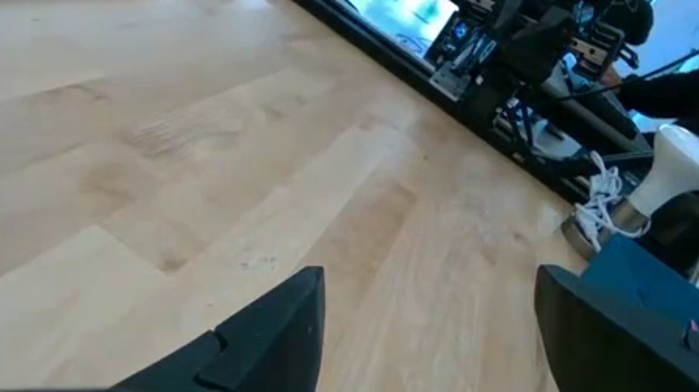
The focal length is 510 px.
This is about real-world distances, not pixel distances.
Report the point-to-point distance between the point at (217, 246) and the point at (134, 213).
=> 4.8 centimetres
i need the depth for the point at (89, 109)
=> 33.1 centimetres
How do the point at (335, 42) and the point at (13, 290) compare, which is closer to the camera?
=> the point at (13, 290)
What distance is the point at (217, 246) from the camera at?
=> 29.9 centimetres
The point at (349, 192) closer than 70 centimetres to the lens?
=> yes
